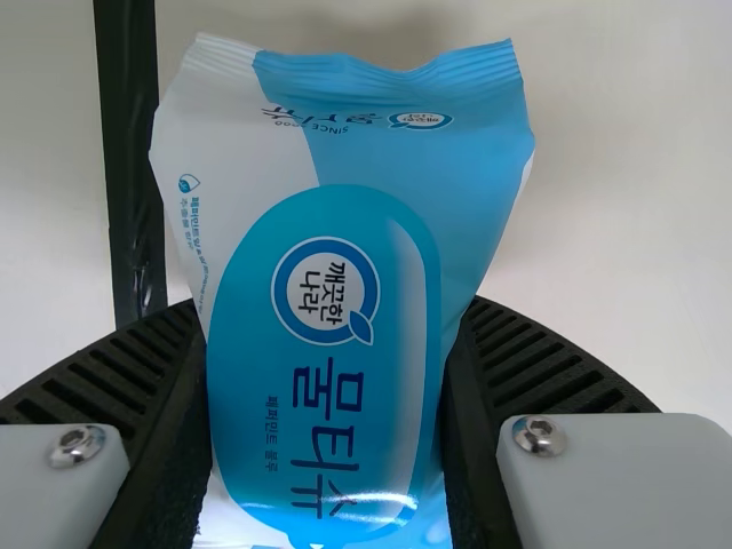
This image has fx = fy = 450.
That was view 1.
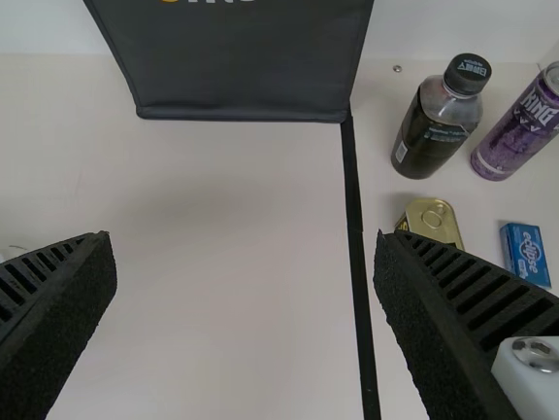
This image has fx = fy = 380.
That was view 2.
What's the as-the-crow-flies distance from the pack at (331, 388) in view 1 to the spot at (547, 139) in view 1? 11.8 centimetres or so.
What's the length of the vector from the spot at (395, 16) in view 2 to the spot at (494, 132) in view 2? Best guess: 21.6 centimetres.
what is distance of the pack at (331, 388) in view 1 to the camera Looks like 8.4 centimetres.
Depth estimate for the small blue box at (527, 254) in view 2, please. Looks like 44.7 centimetres.
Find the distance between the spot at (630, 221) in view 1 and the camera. Roughly 16.0 centimetres.
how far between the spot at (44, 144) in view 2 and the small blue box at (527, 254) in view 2 It comes to 63.4 centimetres.
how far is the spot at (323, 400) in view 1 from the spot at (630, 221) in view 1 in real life I'd say 13.5 centimetres.
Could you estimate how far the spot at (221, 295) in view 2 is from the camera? The depth is 43.5 centimetres.
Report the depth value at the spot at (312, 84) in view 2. Roughly 48.5 centimetres.
